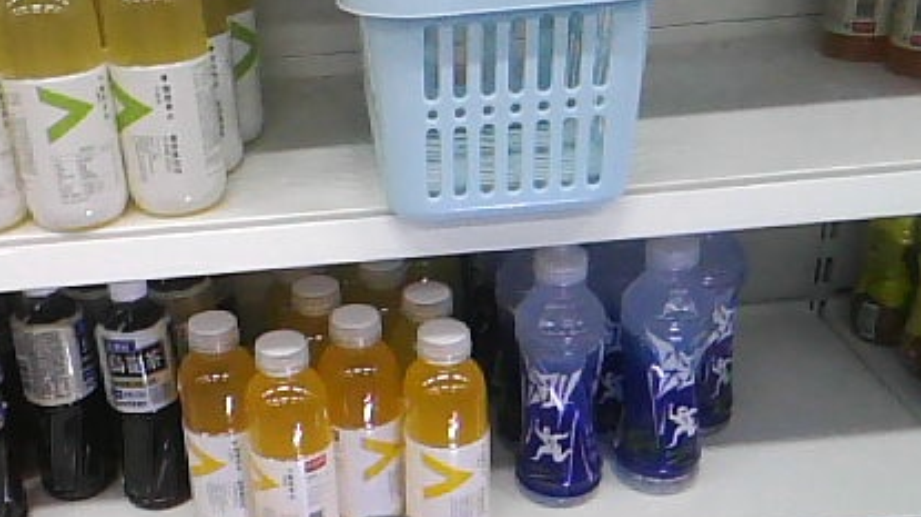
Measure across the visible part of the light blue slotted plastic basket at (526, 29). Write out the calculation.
Actual size ≈ 16.1 cm
Edge pixels: (361, 45), (646, 19)
Apparent size = sqrt((646 - 361)^2 + (45 - 19)^2) = 286 px
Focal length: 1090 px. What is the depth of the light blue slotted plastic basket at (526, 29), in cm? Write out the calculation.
Depth = focal length * actual size / apparent size = 1090 * 16.1 / 286 = 61.4 cm
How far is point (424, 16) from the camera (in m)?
0.60
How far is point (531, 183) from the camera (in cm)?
67.1
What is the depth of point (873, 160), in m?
0.73
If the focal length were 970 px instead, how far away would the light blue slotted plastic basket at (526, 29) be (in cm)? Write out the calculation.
Depth = focal length * actual size / apparent size = 970 * 16.1 / 286 = 54.6 cm
